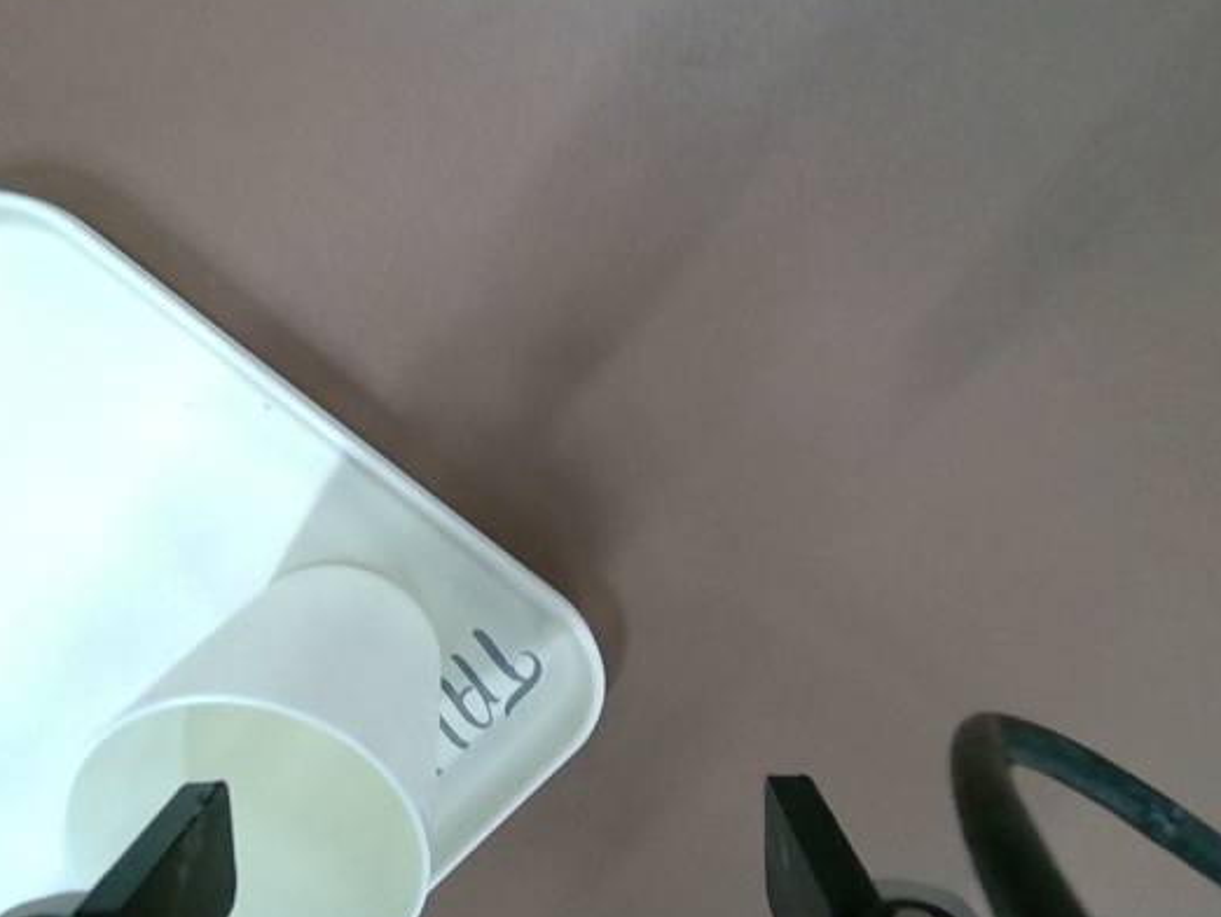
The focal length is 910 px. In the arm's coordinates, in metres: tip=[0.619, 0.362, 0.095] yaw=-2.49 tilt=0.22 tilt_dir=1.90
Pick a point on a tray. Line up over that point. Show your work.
Tray: at (40, 483)
Where the gripper would land: (536, 578)
Error right in the image ≈ -0.138 m
Error up in the image ≈ 0.025 m
Image right, in the arm's axes = (cos(yaw), sin(yaw)) = (cos(-2.49), sin(-2.49)) = (-0.795, -0.606)
Image up, in the arm's axes = (-sin(yaw), cos(yaw)) = (0.606, -0.795)
Move = error right × image right + error up × image up = -0.138 × (-0.795, -0.606) + 0.025 × (0.606, -0.795) = (0.125, 0.064) m
Target = tip + move = (0.619, 0.362) + (0.125, 0.064) = (0.744, 0.426) m
Length of the move = √(0.125² + 0.064²) = 0.140 m
Lined up before the move (within 0.02 m)? 0.140 ≥ 0.02, so no
